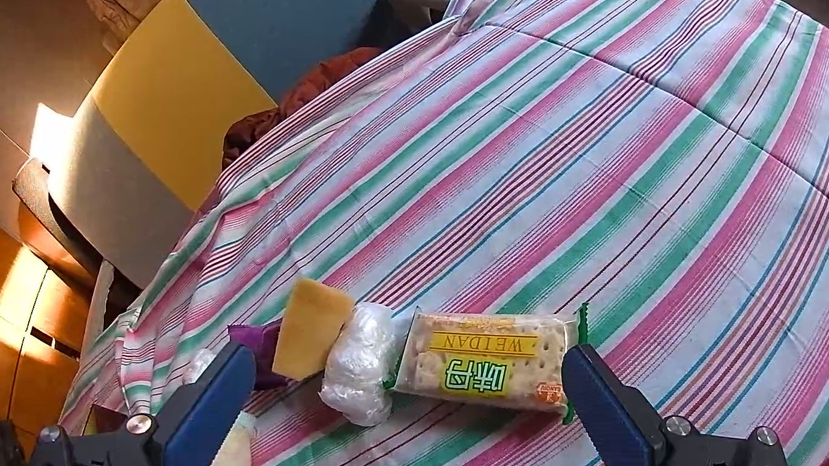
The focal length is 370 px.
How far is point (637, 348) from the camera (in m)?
0.15
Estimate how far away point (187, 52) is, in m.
0.68
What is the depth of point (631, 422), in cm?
6.6
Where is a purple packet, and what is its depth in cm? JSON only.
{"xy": [257, 337], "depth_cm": 24.7}
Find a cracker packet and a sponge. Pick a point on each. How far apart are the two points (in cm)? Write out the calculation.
Cracker packet: pixel (487, 360), depth ≈ 16.9 cm
Sponge: pixel (317, 310), depth ≈ 20.7 cm
Difference across the image ≈ 9.2 cm
Depth difference = 20.7 - 16.9 = 3.8 cm
Straight-line distance = √(difference across the image² + depth difference²) = √(9.2² + 3.8²) = 10.0 cm
